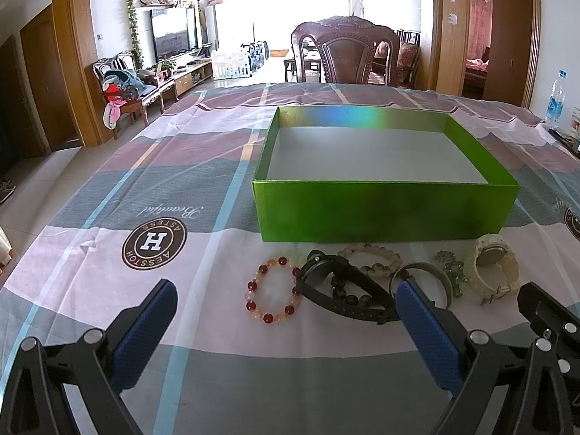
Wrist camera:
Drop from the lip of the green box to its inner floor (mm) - 68 millimetres
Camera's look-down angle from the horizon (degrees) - 42°
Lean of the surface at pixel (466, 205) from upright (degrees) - 1°
